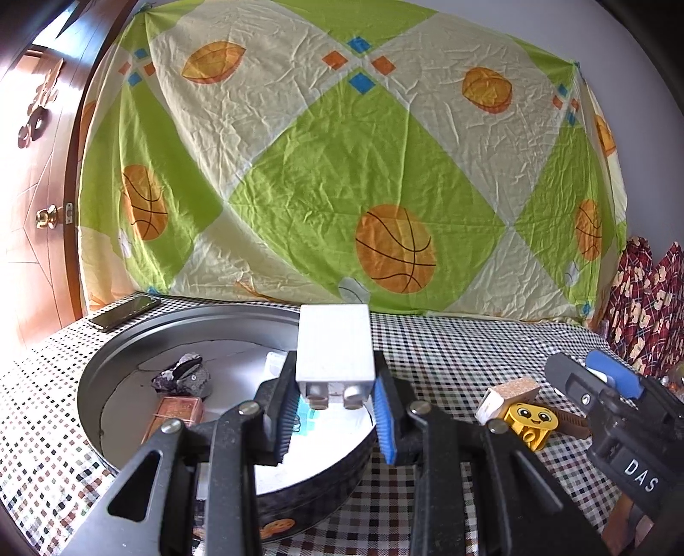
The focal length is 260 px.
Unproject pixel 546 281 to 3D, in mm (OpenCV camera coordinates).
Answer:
(491, -25, 460)

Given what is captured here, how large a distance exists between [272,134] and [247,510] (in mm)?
477

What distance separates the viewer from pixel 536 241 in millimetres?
435

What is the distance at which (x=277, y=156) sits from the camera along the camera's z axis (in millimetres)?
397

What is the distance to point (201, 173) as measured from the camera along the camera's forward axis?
414 millimetres

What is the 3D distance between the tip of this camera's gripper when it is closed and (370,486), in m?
0.119

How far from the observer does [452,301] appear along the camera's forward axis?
0.486 metres

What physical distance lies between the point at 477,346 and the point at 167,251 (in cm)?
60.5

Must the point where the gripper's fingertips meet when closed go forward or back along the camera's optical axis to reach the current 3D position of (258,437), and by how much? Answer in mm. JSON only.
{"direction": "back", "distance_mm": 61}

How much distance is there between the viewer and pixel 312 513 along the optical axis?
4.54 inches

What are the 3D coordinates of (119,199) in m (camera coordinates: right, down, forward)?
(-0.469, -0.203, 0.398)

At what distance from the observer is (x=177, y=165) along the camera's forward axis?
1.316 feet

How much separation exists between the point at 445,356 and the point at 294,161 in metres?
0.396

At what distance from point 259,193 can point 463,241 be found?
0.381 metres

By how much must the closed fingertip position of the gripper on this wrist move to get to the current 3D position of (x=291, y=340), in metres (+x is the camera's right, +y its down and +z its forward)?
(-0.053, 0.025, 0.191)

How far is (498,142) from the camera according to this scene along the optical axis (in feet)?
1.245

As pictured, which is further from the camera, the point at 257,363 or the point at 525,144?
the point at 525,144

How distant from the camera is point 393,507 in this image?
0.450 ft

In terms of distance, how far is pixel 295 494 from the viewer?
0.099m

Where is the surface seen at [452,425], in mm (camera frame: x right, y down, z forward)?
(37, 41, 67)

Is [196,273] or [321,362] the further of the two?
[196,273]

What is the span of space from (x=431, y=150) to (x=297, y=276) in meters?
0.340

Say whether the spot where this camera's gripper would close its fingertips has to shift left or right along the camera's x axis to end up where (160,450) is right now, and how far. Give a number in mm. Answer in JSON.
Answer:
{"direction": "left", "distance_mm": 49}

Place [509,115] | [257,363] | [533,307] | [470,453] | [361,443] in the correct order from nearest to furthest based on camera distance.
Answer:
[470,453] < [361,443] < [257,363] < [509,115] < [533,307]

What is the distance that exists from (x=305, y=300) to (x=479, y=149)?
1.492ft

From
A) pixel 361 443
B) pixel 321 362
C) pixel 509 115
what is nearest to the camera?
pixel 321 362

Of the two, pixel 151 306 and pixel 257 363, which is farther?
pixel 151 306
